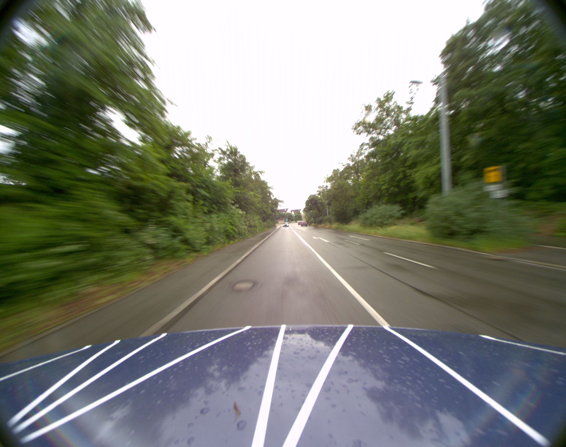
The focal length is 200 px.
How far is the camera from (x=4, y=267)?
314 centimetres

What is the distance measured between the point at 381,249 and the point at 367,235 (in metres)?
7.71

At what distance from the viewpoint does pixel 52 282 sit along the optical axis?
385 centimetres

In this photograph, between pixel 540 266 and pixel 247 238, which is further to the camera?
pixel 247 238

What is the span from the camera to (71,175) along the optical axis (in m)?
5.07

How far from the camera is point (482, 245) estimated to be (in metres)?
7.57

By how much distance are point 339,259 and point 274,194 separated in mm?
33417

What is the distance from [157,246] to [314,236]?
514 inches

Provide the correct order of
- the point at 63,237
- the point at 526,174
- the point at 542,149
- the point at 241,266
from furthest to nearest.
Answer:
the point at 526,174
the point at 542,149
the point at 241,266
the point at 63,237

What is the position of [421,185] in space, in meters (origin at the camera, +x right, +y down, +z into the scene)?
(14.51, -4.25, 20.91)

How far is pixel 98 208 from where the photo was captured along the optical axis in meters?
4.89

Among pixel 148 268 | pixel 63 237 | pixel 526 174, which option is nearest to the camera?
pixel 63 237

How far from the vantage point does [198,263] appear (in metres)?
7.94

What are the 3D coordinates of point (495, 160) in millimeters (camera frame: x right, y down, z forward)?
(15085, -4619, 14189)

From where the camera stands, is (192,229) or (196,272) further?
(192,229)

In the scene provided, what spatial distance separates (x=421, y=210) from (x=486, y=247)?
1771 cm

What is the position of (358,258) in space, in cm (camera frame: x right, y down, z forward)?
(283, 126, 757)

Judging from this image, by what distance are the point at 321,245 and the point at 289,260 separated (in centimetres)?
372

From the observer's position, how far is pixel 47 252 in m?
3.78

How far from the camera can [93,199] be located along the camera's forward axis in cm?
538

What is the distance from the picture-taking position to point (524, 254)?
6.67 meters

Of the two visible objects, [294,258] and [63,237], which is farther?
[294,258]

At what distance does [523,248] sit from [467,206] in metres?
2.31
